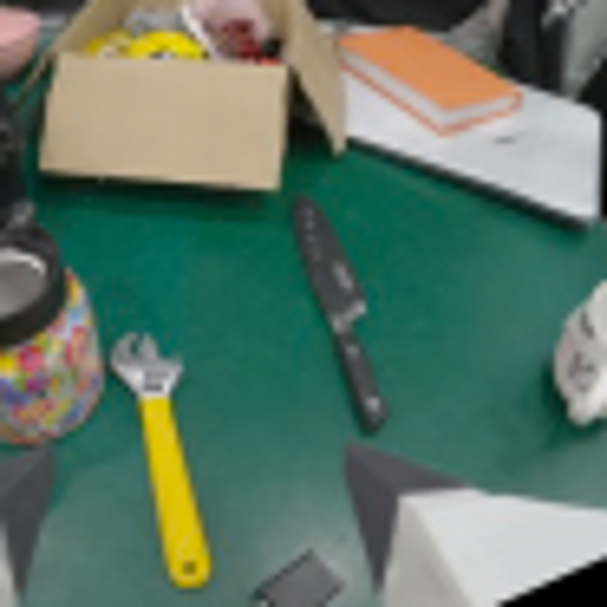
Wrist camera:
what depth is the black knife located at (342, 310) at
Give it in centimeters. 47.2 centimeters
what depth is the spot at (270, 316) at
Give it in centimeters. 47.4 centimeters
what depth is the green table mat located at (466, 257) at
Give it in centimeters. 54.5 centimeters
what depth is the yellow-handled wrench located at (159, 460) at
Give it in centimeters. 36.3 centimeters
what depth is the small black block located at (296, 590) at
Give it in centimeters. 30.8 centimeters
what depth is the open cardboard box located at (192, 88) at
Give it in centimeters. 50.6 centimeters
